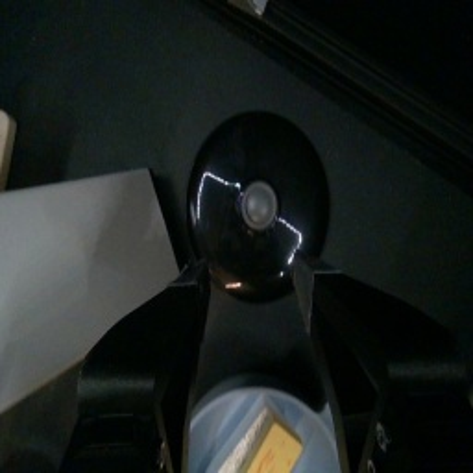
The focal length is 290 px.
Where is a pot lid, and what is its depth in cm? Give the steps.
Pixel: (257, 204)
Endpoints: (189, 206), (327, 206)
Size in the image = 327 − 189 = 138 px
Actual size ≈ 12.0 cm
Depth = focal length × actual size ÷ size in the image = 290 × 12.0 ÷ 138 = 25.2 cm
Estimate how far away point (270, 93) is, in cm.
26.1
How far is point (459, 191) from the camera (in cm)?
24.9
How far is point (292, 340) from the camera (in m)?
0.254
